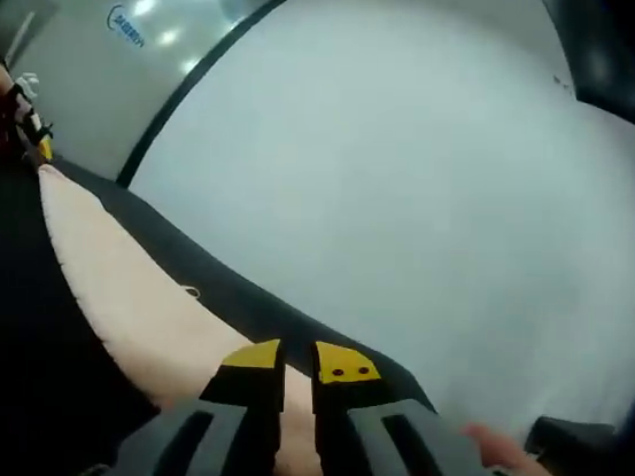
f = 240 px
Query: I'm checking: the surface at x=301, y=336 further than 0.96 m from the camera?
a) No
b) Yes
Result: a) No
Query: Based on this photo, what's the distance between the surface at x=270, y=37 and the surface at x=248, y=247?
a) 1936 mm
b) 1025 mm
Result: b) 1025 mm
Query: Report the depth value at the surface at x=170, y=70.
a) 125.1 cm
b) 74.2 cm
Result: b) 74.2 cm
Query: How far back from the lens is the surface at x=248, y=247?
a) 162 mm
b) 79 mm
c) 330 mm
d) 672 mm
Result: d) 672 mm
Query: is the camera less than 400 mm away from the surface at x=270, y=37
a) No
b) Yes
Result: a) No
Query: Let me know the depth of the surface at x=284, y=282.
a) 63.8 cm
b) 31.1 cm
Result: a) 63.8 cm
